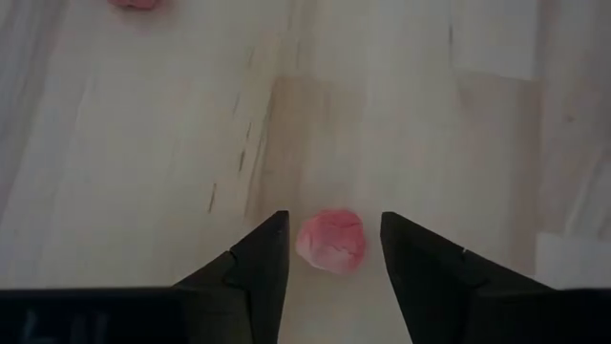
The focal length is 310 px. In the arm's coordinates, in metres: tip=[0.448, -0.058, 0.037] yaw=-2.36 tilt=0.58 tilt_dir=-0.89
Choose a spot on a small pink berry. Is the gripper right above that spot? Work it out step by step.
Small pink berry: at (330, 242)
Going straight down, the gripper lands at: (328, 232)
Offset right in the image ≈ 0.001 m
Offset up in the image ≈ -0.004 m
Image right, in the arm's axes = (cos(yaw), sin(yaw)) = (cos(-2.36), sin(-2.36)) = (-0.710, -0.704)
Image up, in the arm's axes = (-sin(yaw), cos(yaw)) = (0.704, -0.710)
Move = offset right × image right + offset up × image up = 0.001 × (-0.710, -0.704) + (-0.004) × (0.704, -0.710) = (-0.004, 0.002) m
Target = tip + move = (0.448, -0.058) + (-0.004, 0.002) = (0.444, -0.056) m
Length of the move = √((-0.004)² + 0.002²) = 0.004 m
Lined up (within 0.02 m)? 0.004 < 0.02, so yes
